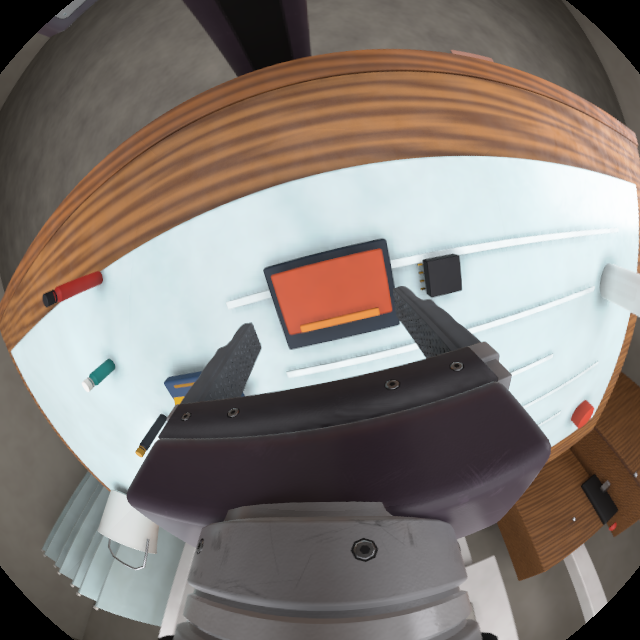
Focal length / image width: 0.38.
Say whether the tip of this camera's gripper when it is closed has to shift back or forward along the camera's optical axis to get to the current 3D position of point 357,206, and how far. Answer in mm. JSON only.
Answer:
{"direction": "forward", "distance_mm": 94}

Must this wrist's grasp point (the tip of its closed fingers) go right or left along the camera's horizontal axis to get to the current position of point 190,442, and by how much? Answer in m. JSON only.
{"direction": "left", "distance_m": 0.043}

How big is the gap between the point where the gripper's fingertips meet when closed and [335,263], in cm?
11.0

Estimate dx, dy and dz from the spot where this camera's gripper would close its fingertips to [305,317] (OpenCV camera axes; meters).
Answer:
(-0.021, -0.003, 0.114)

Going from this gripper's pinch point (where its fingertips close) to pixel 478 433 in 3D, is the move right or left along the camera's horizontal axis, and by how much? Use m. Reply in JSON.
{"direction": "right", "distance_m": 0.031}

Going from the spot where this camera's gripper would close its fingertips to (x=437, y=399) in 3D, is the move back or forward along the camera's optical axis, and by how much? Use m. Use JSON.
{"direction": "back", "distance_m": 0.130}

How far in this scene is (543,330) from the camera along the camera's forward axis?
0.340m

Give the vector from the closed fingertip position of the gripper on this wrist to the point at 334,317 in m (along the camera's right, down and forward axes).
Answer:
(0.014, -0.002, 0.110)

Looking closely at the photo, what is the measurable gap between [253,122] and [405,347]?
40.0 cm

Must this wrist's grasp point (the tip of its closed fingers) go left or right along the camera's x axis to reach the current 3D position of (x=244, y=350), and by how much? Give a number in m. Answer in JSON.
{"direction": "left", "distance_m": 0.055}

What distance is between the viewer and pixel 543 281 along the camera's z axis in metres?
0.304

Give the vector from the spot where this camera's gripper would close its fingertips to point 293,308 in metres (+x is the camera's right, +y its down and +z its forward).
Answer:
(-0.036, -0.013, 0.110)

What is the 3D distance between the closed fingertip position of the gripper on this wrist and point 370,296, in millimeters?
121

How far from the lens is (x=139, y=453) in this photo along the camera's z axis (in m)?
0.321

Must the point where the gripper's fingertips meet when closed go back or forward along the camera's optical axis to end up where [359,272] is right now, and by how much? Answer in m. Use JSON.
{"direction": "forward", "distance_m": 0.091}

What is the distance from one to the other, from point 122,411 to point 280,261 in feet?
1.832

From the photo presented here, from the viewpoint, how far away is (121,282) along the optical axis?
317 millimetres

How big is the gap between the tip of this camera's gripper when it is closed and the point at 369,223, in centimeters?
16.9

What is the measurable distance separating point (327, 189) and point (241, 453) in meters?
0.295

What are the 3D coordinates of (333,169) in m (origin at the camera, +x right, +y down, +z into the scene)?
(0.018, -0.203, 0.285)
